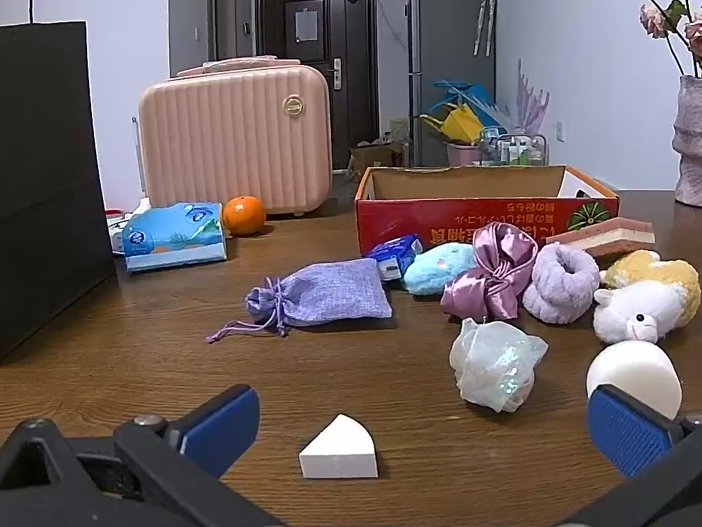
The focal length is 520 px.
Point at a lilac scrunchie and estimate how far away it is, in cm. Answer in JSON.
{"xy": [567, 275], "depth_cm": 43.8}
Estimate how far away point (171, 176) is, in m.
0.736
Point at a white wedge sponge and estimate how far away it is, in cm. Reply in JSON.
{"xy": [341, 453], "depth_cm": 27.4}
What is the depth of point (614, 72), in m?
1.611
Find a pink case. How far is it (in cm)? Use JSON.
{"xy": [238, 128], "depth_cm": 72.9}
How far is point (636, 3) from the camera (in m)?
1.379
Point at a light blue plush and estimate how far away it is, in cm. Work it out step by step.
Position in the image: (437, 265)
Edges: (409, 292), (467, 243)
Apparent span = sqrt((467 - 409)**2 + (292 - 243)**2) = 76 px
True span ~ 7.7 cm
Distance from the camera = focal length * true span / apparent span = 520 * 7.7 / 76 = 52.7 cm
